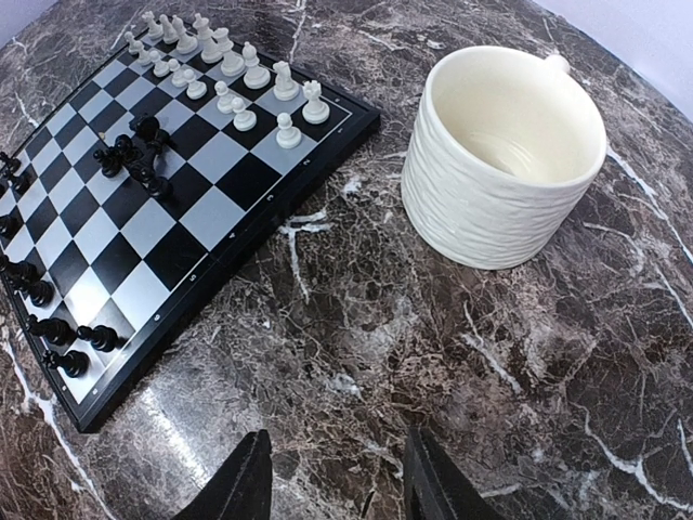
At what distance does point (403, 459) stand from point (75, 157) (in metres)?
0.322

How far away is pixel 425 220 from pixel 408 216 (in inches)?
0.86

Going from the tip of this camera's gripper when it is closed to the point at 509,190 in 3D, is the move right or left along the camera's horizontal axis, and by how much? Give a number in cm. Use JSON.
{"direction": "right", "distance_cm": 6.9}

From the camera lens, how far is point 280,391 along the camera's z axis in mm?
192

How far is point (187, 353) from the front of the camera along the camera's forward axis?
0.665 feet

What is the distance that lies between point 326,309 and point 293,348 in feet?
0.093

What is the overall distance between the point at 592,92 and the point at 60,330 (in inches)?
17.85

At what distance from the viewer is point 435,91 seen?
6.21 inches

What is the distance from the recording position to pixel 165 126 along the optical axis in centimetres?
24.5

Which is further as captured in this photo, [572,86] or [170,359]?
[170,359]

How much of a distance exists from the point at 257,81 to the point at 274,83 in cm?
1.3

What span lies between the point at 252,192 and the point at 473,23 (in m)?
0.268

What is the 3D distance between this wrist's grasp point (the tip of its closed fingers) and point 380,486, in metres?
0.104

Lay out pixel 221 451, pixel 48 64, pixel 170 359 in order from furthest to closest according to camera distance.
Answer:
1. pixel 48 64
2. pixel 170 359
3. pixel 221 451

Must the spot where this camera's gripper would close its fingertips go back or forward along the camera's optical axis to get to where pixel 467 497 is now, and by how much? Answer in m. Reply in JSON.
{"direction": "back", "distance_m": 0.033}

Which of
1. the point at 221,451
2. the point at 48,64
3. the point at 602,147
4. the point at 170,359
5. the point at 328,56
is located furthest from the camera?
the point at 48,64

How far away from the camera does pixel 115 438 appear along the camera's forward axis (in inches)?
7.32

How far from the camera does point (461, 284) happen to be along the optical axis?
0.205 metres

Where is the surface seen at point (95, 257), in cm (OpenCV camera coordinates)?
(-16.0, -0.2, 21.2)

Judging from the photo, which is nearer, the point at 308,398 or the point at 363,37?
the point at 308,398

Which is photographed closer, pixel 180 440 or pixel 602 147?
pixel 602 147

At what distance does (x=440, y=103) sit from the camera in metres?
0.165

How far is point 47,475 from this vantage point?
17.6 cm

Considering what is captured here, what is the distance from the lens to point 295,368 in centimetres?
19.6

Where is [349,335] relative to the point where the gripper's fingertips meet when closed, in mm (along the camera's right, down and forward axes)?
(6, -11, 107)

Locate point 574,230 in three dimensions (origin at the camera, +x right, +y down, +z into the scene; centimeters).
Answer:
(15.7, -2.0, 21.0)

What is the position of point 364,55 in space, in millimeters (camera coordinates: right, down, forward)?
(23, -170, 276)
